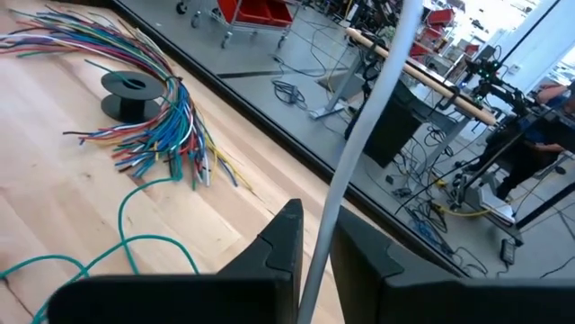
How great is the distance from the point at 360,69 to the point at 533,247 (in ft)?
7.01

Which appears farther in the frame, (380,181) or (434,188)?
(434,188)

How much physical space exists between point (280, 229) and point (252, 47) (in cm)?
349.9

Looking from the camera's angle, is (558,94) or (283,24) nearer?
(558,94)

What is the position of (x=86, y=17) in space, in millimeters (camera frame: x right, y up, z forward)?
(-342, 246, 484)

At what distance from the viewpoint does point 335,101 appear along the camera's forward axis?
275.4cm

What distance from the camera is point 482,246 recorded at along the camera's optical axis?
212.4cm

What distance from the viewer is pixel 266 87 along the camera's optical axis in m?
2.60

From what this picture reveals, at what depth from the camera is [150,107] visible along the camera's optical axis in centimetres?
37.7

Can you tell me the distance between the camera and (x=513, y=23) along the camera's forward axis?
2.86 m

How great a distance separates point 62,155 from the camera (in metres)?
0.27

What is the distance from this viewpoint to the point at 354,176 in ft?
6.79

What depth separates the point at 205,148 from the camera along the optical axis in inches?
13.45

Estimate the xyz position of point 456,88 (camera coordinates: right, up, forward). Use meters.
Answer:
(1.147, 0.510, 1.970)

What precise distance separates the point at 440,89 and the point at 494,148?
1.10 m

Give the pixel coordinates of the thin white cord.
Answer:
(360, 135)

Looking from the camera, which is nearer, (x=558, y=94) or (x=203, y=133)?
(x=203, y=133)

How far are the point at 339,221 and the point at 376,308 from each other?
0.03 metres
